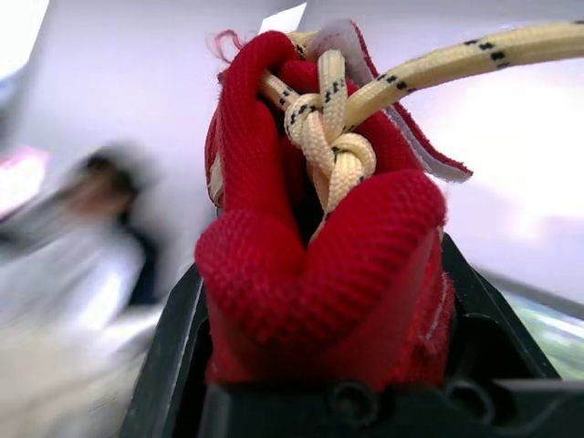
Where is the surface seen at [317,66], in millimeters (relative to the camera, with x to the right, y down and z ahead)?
(5, -32, 73)

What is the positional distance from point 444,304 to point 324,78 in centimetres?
4.7

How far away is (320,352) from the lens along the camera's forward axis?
0.197 feet

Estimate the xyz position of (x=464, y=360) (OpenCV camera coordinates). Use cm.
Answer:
(3.2, 2.6, 6.4)

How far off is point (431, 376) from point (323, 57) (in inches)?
2.49

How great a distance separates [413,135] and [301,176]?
30 mm

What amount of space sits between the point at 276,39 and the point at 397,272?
0.181 feet

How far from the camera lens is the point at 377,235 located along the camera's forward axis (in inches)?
2.39

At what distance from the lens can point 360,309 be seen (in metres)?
0.06

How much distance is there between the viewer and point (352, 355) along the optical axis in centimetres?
6.1

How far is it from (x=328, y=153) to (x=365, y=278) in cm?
2.3

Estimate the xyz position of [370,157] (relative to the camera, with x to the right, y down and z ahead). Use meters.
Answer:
(0.014, -0.011, 0.063)

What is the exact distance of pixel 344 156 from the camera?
6.4 cm

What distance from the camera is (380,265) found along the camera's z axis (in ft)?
0.20

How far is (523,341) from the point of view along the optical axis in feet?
0.20

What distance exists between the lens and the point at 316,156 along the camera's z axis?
0.206 feet

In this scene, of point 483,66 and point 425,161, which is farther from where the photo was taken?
point 425,161

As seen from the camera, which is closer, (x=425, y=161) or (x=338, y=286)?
(x=338, y=286)

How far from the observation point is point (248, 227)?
0.06 meters
